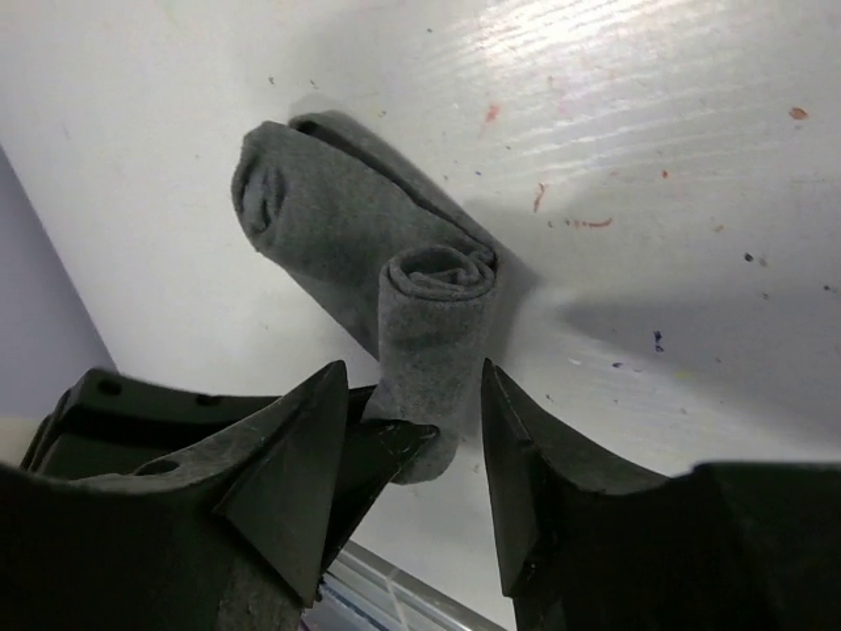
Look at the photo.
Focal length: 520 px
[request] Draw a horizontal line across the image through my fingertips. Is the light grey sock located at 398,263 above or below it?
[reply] Above.
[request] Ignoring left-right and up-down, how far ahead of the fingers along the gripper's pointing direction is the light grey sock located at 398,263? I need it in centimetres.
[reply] 3 centimetres.
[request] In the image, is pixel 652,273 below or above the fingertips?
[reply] Above.
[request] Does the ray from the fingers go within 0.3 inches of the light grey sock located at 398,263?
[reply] No.
